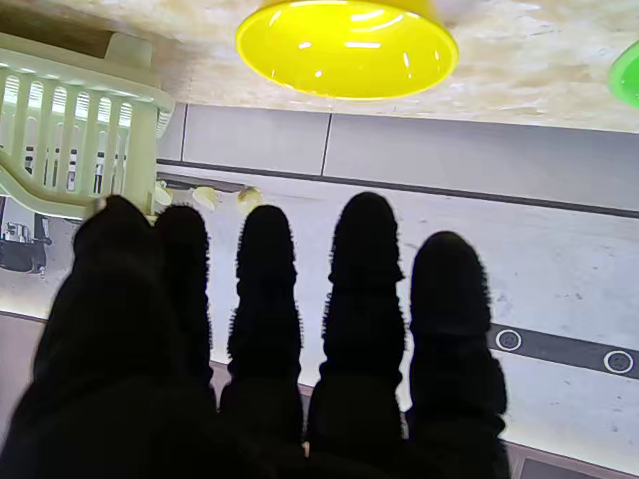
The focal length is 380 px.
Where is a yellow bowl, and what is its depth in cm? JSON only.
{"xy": [354, 50], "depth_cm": 28.7}
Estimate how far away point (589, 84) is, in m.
0.331
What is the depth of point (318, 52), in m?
0.293
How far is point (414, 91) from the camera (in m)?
0.292
